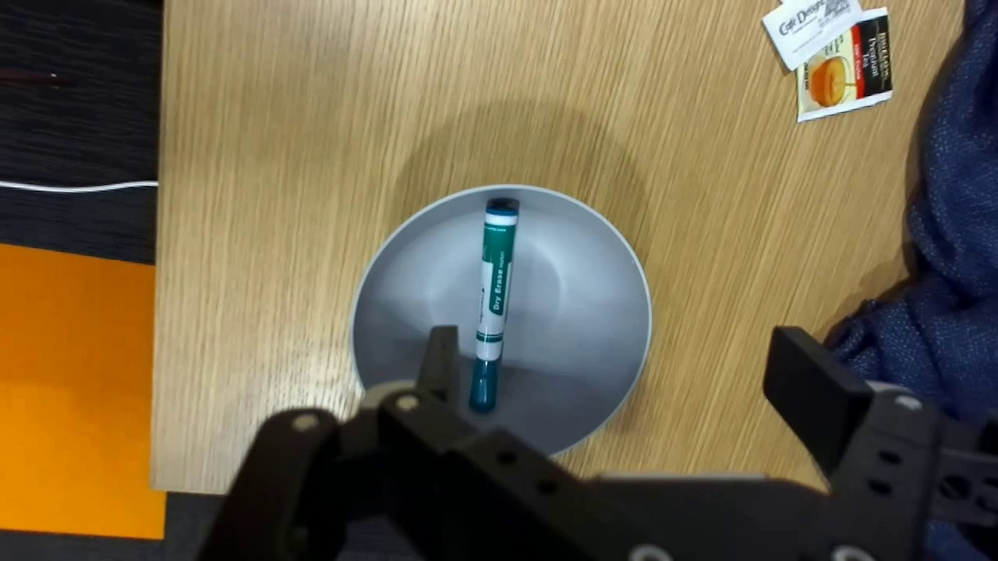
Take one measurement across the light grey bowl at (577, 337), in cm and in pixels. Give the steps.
Actual size ~ 16.3 cm
Edge pixels: (374, 258), (645, 356)
Apparent size = sqrt((645 - 374)**2 + (356 - 258)**2) = 288 px
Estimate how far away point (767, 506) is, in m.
0.090
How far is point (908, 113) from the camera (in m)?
0.379
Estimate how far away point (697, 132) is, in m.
0.362
